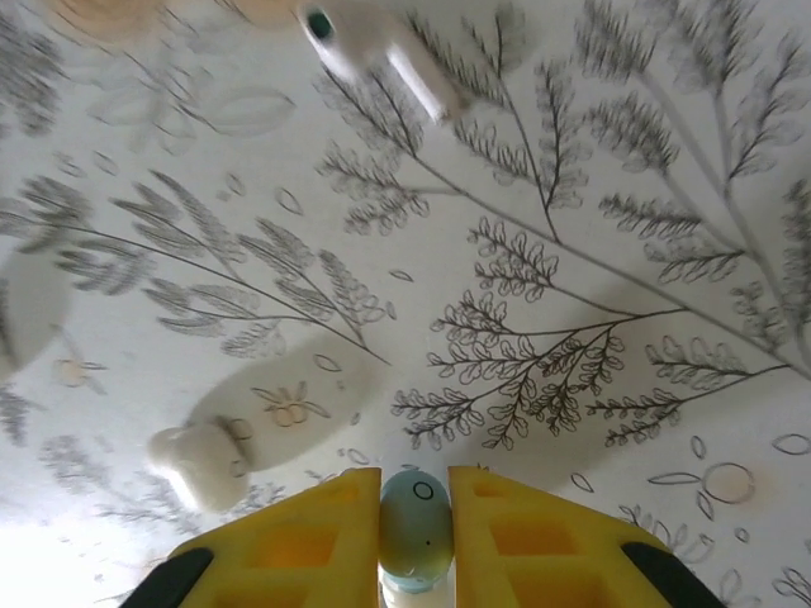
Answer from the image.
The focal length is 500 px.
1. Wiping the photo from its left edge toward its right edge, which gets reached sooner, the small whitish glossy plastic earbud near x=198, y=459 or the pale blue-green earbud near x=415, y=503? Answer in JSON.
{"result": "the small whitish glossy plastic earbud"}
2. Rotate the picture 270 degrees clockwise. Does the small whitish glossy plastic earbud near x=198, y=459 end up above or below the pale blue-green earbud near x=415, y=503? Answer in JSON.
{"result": "below"}
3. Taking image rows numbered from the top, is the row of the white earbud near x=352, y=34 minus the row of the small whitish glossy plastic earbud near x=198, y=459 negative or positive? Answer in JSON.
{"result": "negative"}
